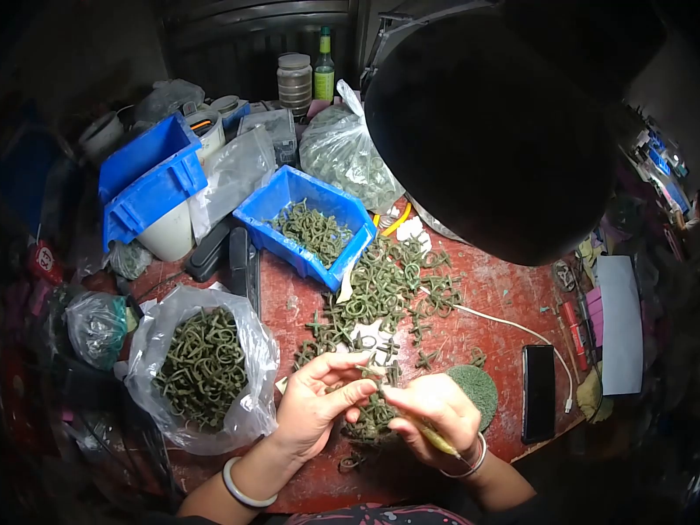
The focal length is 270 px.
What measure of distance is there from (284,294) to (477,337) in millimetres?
302

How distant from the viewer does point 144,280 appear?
0.365m

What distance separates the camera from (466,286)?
0.413 m

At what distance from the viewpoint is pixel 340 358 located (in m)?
0.259

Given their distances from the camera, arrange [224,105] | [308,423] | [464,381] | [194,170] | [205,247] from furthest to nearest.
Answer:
[224,105]
[205,247]
[464,381]
[194,170]
[308,423]

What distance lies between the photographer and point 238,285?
338 millimetres

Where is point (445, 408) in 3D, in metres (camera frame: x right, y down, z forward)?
(0.079, 0.119, 0.188)

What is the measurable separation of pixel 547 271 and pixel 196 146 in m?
0.631

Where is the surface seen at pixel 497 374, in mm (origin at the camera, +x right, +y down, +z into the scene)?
(228, 170, 344)

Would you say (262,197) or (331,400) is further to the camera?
(262,197)

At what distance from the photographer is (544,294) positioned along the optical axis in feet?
1.382

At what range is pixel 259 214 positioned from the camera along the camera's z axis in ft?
1.334

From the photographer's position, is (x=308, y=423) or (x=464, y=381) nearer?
(x=308, y=423)

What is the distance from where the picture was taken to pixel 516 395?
327 mm

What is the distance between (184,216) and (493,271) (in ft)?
1.729

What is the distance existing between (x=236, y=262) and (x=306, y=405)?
0.695 ft

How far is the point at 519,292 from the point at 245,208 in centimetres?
47.7

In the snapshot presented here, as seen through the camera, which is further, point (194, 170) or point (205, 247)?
point (205, 247)

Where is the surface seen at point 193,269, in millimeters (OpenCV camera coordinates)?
(-244, 8, 368)

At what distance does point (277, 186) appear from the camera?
406 mm

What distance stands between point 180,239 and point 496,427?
573 mm

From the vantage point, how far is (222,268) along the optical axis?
390mm

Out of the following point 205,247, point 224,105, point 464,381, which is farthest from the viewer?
point 224,105
